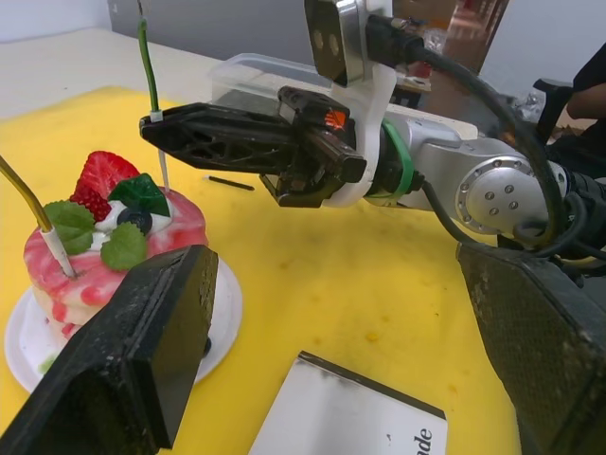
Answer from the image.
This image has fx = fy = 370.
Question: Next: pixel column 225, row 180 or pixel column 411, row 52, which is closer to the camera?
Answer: Pixel column 411, row 52.

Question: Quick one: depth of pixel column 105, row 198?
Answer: Approx. 172 millimetres.

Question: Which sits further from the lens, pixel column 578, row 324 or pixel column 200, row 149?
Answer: Pixel column 200, row 149.

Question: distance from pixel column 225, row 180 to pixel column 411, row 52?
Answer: Approx. 224 millimetres.

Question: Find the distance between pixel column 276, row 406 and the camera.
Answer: Approx. 185 millimetres.

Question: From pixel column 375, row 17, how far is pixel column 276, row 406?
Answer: Approx. 189 millimetres.

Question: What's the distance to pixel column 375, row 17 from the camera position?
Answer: Approx. 164 millimetres.

